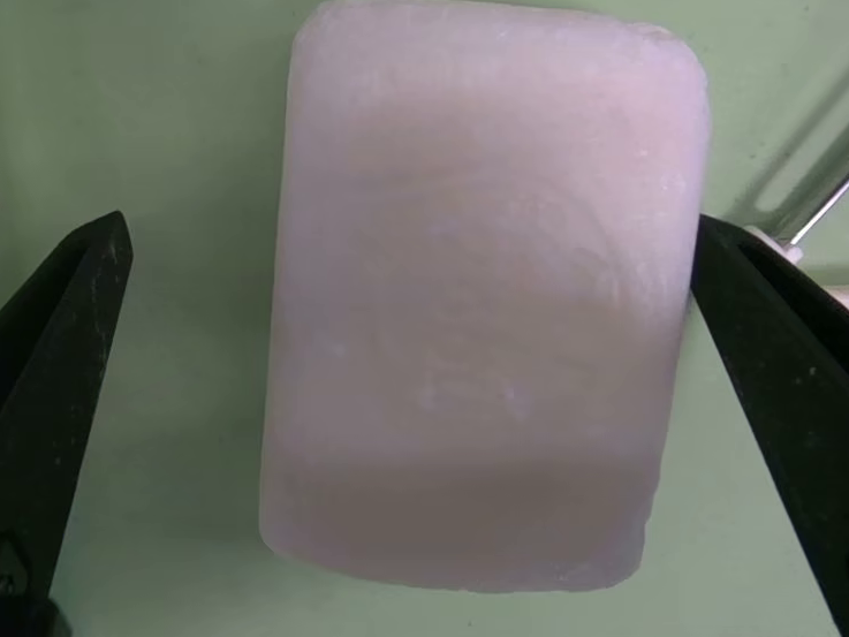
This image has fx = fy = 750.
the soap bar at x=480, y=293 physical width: 58 millimeters
